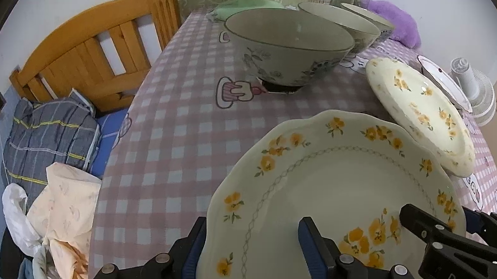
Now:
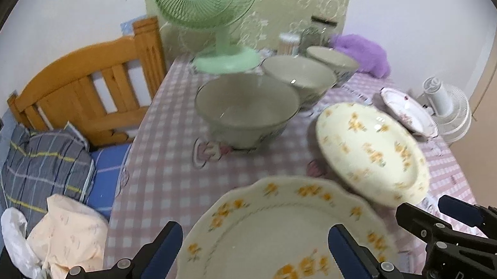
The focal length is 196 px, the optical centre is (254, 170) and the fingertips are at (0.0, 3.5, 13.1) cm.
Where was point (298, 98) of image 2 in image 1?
[350, 34]
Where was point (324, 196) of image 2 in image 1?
[395, 142]
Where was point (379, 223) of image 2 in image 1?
[450, 183]
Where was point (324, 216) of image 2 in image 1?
[393, 168]
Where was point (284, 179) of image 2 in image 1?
[349, 114]
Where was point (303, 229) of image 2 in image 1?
[372, 182]
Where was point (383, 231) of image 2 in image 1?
[452, 193]
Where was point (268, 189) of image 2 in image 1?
[333, 124]
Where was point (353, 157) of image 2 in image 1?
[407, 113]
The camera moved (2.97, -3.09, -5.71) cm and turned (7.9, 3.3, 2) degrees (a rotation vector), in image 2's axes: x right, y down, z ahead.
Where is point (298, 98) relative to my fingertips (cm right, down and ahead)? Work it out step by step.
Match in image 1: (350, 34)
Lens distortion: too large to triangulate
Estimated depth ≈ 22.5 cm
Right of the camera ≈ 5.4 cm
Down from the camera ≈ -8.8 cm
Offset = (right, down, depth) - fingertips = (5.4, -8.8, 22.5) - (0.0, 3.5, 13.1) = (5.4, -12.3, 9.4) cm
Between the fingers? no
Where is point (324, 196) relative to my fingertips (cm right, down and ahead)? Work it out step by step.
Match in image 1: (395, 142)
Lens distortion: too large to triangulate
Estimated depth ≈ 19.6 cm
Right of the camera ≈ 7.5 cm
Down from the camera ≈ 2.8 cm
Offset = (right, down, depth) - fingertips = (7.5, 2.8, 19.6) - (0.0, 3.5, 13.1) = (7.5, -0.7, 6.5) cm
Between the fingers? no
